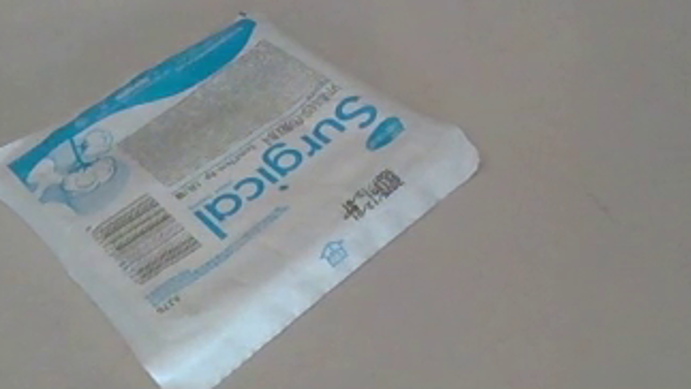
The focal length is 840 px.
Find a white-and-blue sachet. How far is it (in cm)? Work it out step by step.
Location: (225, 191)
Opposite edges: (82, 285), (342, 73)
Apparent span = √((342 − 82)² + (285 − 73)²) = 335 px
Real span ≈ 9.2 cm
Depth = focal length × real span / apparent span = 840 × 9.2 / 335 = 23.1 cm
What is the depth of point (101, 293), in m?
0.211
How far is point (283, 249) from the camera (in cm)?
20.5
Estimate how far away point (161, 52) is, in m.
0.271
